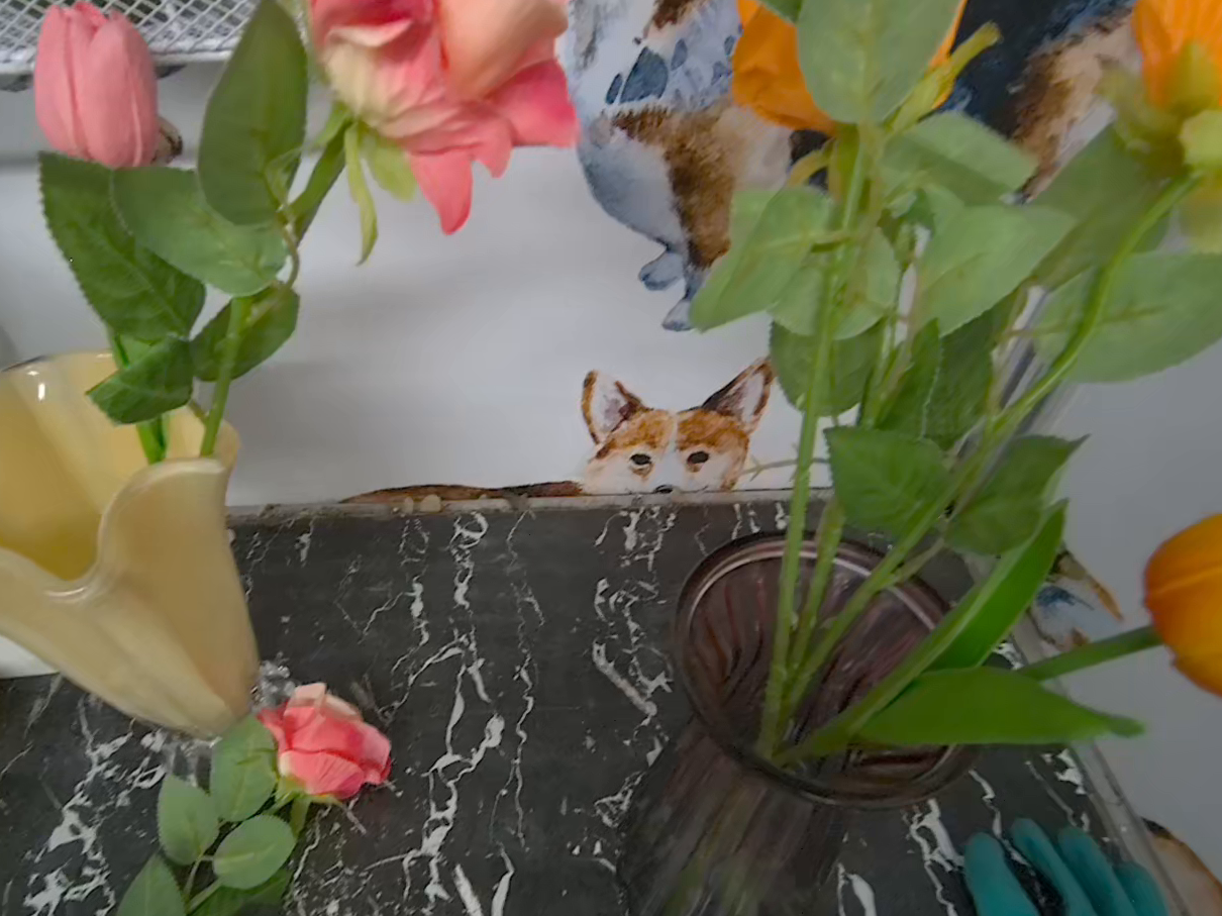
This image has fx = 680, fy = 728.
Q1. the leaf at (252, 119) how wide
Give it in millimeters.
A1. Around 24 millimeters

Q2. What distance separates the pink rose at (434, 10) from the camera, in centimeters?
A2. Around 13.9 centimeters

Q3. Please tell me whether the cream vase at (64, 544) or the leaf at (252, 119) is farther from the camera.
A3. The cream vase

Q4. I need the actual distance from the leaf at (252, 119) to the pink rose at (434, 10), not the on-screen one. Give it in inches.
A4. Around 2.1 inches

